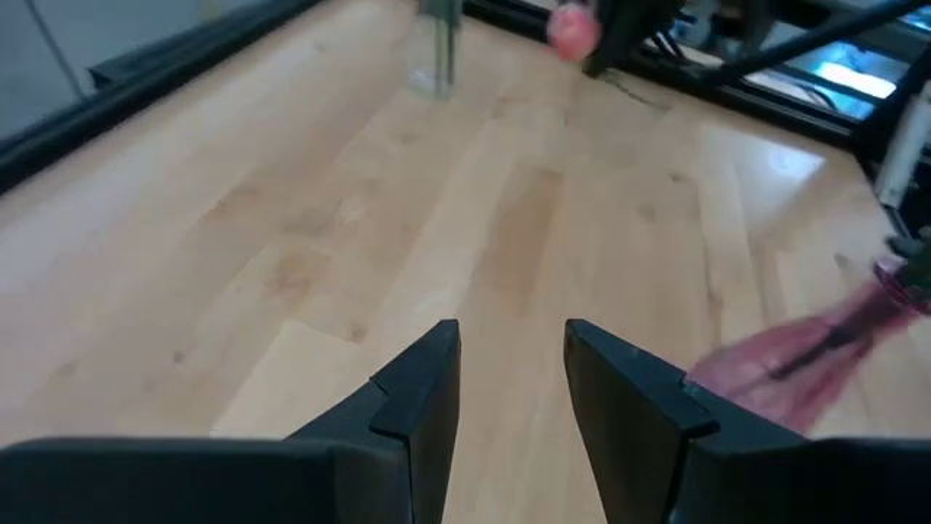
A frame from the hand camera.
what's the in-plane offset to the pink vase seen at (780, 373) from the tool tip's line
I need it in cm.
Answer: 16.3 centimetres to the right, 8.9 centimetres down
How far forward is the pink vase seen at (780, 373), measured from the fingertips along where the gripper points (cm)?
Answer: approx. 12.9 centimetres
